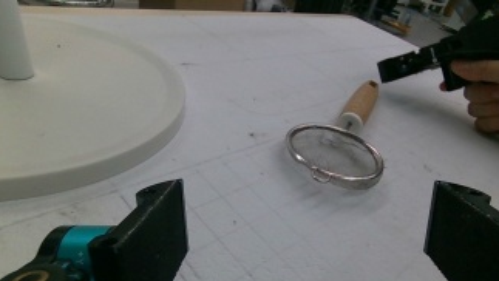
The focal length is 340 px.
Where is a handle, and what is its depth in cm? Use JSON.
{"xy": [360, 104], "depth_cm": 29.9}
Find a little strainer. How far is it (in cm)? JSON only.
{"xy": [343, 161], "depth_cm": 25.4}
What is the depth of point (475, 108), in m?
0.352
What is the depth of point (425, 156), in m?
0.293
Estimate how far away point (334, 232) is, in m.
0.193
